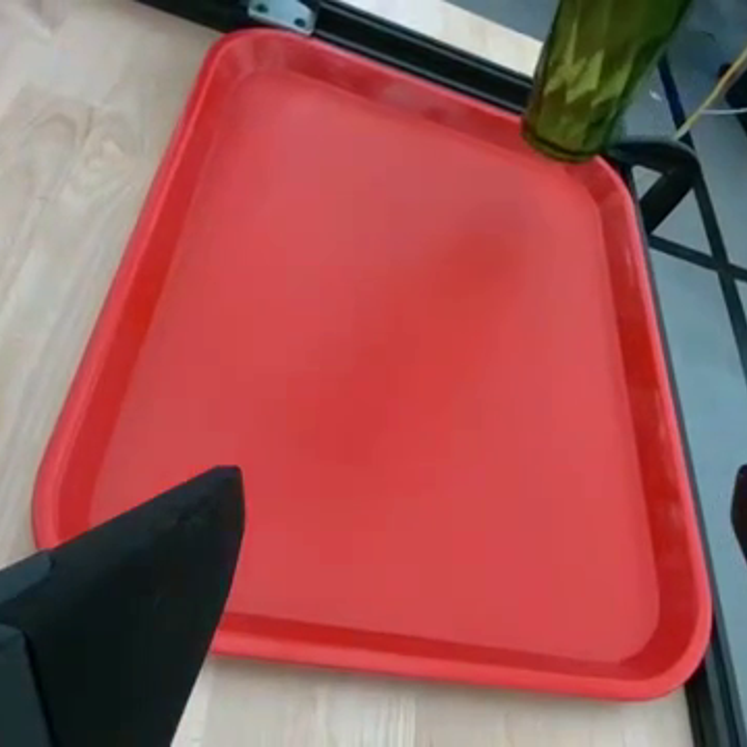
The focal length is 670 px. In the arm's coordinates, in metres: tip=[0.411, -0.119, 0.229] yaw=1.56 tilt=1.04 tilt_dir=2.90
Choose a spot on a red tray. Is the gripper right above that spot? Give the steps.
Red tray: pixel (374, 339)
Going straight down, the gripper lands at: (253, 720)
Offset right in the picture ~ 0.041 m
Offset up in the picture ~ 0.211 m
Picture right, in the arm's axes = (cos(yaw), sin(yaw)) = (cos(1.56), sin(1.56)) = (0.011, 1.000)
Picture up, in the arm's axes = (-sin(yaw), cos(yaw)) = (-1.000, 0.011)
Move = offset right * picture right + offset up * picture up = 0.041 * (0.011, 1.000) + 0.211 * (-1.000, 0.011) = (-0.211, 0.043) m
Goal = tip + move = (0.411, -0.119) + (-0.211, 0.043) = (0.200, -0.076) m
Distance to move = sqrt((-0.211)**2 + 0.043**2) = 0.215 m
Lined up (within 0.02 m)? 0.215 >= 0.02, so no
